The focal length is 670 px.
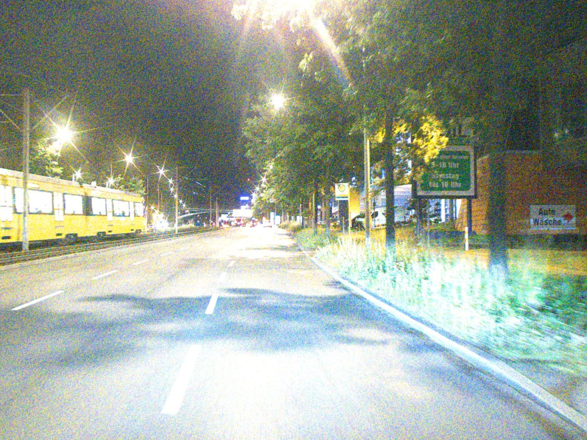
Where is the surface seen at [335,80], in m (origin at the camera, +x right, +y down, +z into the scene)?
(1.22, -3.82, 19.28)

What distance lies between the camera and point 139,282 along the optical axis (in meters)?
16.7

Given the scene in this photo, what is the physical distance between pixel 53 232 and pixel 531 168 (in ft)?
95.0

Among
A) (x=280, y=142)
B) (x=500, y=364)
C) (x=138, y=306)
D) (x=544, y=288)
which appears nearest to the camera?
(x=500, y=364)

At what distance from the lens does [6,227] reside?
100 ft

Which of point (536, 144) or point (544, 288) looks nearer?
point (544, 288)

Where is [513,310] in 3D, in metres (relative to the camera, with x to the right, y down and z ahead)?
(3.01, 1.18, 9.26)

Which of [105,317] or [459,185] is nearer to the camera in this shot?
[105,317]

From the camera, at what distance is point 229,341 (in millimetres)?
8748

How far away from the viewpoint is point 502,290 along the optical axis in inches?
404

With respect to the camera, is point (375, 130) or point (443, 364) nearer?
point (443, 364)

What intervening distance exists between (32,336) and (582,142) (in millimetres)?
36541

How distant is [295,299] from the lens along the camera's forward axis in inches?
539

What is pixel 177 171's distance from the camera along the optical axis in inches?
3029

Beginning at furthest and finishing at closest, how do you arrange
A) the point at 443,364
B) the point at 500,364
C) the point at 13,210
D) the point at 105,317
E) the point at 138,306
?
the point at 13,210 > the point at 138,306 > the point at 105,317 > the point at 443,364 > the point at 500,364

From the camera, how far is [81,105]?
113 feet

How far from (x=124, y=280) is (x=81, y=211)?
27458 mm

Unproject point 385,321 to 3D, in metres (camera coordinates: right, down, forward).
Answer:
(1.49, 1.57, 10.96)

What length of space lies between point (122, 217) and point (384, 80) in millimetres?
38415

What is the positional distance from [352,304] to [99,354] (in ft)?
20.3

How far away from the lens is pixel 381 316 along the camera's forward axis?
37.3 ft

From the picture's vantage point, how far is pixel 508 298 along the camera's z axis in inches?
395

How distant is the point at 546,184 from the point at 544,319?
3624cm
